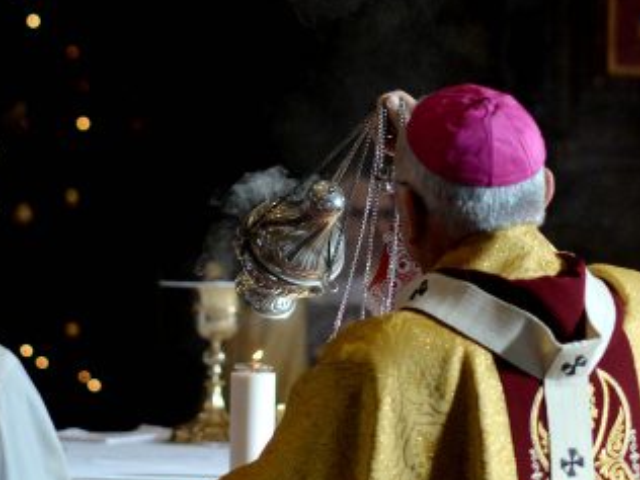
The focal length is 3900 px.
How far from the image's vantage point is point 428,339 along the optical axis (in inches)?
205

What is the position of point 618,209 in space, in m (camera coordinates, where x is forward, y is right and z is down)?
(13.17, 1.01, -0.10)

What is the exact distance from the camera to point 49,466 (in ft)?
13.3

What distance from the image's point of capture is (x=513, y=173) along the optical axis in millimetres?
5348

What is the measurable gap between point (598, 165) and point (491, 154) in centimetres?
789

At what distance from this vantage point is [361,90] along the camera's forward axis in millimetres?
12442

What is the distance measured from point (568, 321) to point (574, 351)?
66 mm

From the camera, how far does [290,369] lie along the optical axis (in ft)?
30.4

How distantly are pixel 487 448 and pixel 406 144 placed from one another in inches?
17.8

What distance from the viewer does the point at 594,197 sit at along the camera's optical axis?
13134 millimetres

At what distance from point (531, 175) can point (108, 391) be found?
6.57 meters

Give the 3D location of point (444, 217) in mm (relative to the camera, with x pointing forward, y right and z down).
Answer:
(5387, 172, -31)

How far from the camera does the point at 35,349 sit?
11807 mm

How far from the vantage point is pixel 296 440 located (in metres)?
5.20

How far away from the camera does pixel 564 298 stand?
5.29 meters

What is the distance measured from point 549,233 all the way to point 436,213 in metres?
7.65

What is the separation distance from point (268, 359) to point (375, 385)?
13.4 ft

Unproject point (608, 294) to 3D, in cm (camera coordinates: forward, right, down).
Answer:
(557, 41, 8)
